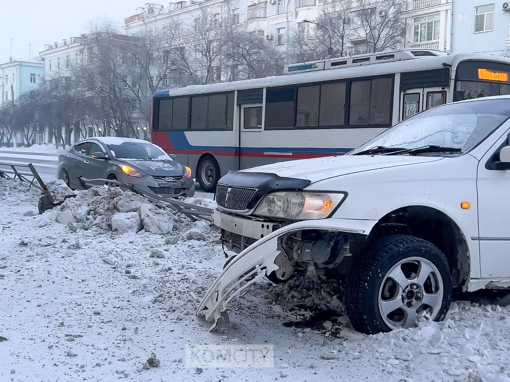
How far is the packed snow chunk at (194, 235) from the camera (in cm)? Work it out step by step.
Endpoints: (183, 235), (206, 237)
True size ≈ 28.3 cm
Size in pixels = √((206 − 183)² + (237 − 235)²) = 23 px
Focal length ≈ 600 px
Depth = focal length × true size ÷ size in pixels = 600 × 28.3 ÷ 23 = 738.3 cm
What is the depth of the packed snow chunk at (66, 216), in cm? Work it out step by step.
Endpoints: (55, 219), (76, 219)
True size ≈ 29.9 cm
Size in pixels = 76 − 55 = 21 px
Depth = focal length × true size ÷ size in pixels = 600 × 29.9 ÷ 21 = 854.3 cm
